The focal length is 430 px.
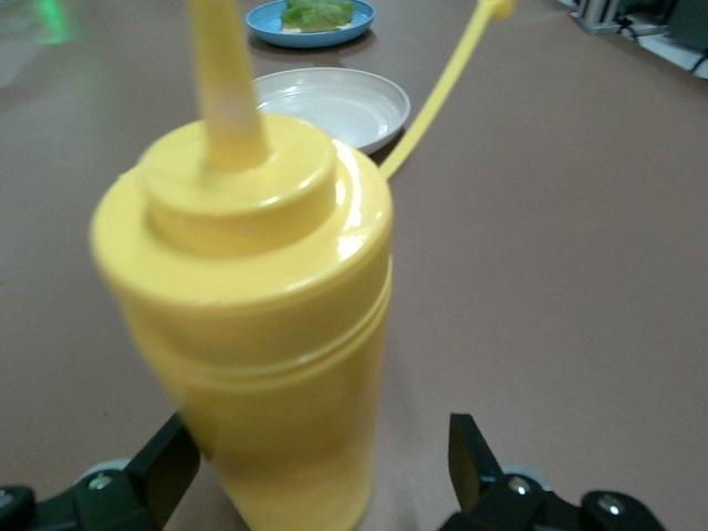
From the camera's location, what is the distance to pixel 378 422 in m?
0.22

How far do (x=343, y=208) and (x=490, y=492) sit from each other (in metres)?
0.08

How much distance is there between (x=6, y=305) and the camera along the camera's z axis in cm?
28.9

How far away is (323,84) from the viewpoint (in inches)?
19.51

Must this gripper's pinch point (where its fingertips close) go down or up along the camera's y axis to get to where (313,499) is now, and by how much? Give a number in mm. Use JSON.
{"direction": "down", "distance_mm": 22}

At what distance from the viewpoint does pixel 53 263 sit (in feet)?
1.04

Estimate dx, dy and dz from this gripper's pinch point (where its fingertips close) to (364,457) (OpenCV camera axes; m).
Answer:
(0.014, 0.012, -0.002)

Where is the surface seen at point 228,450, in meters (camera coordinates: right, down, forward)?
(-0.036, 0.052, 0.120)

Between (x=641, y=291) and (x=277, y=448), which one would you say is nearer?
(x=277, y=448)

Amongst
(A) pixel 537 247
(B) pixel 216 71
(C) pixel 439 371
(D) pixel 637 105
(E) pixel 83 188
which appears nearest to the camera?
(B) pixel 216 71

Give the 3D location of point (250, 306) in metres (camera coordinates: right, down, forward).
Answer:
(-0.020, 0.007, 0.080)

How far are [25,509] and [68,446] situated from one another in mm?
143

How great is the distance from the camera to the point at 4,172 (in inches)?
16.10

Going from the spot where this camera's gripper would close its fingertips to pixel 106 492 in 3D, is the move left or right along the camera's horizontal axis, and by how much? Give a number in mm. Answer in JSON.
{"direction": "left", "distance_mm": 49}

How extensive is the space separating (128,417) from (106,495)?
14.4 centimetres

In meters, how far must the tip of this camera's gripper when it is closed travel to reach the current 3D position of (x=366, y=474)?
0.03

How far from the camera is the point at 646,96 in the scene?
0.47 metres

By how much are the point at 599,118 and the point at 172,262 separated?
0.48m

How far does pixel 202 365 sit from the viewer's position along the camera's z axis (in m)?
0.09

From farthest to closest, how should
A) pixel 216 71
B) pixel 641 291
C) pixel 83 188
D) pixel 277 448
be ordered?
pixel 83 188
pixel 641 291
pixel 277 448
pixel 216 71

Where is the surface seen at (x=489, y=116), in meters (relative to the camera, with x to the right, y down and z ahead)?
(0.140, -0.159, 0.449)

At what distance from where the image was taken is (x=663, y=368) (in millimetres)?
235

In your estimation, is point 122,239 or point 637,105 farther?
point 637,105

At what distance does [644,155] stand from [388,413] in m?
0.34

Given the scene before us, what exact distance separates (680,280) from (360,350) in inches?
10.83

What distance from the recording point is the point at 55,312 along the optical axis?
0.28 m

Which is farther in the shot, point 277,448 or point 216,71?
point 277,448
